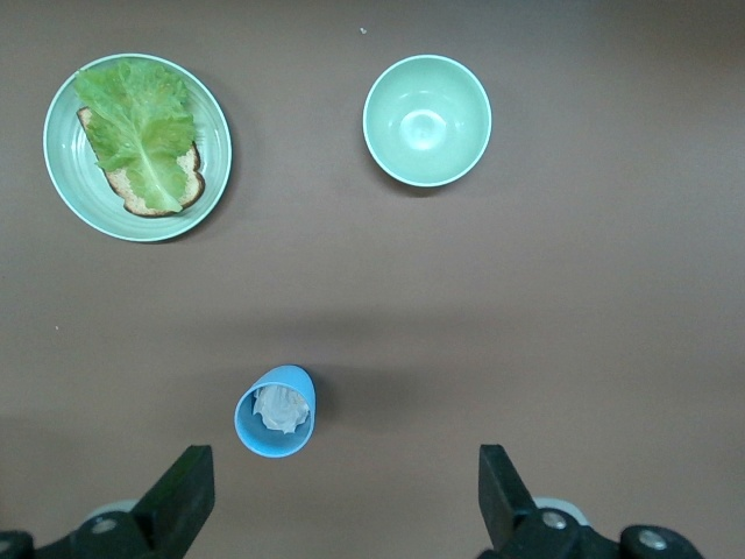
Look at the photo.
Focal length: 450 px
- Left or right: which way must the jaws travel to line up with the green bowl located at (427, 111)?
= right
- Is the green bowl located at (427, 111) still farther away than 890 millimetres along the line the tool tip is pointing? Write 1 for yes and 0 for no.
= 0
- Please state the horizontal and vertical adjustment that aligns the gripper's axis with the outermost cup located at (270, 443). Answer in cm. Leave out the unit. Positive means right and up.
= -10.3, -13.3
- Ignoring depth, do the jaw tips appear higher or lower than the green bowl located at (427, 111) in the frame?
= lower
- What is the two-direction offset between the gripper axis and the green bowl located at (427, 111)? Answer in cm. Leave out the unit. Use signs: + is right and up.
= 6.8, 22.6
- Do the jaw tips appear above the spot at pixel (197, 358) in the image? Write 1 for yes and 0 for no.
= 0
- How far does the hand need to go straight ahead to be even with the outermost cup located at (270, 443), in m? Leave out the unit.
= 0.303
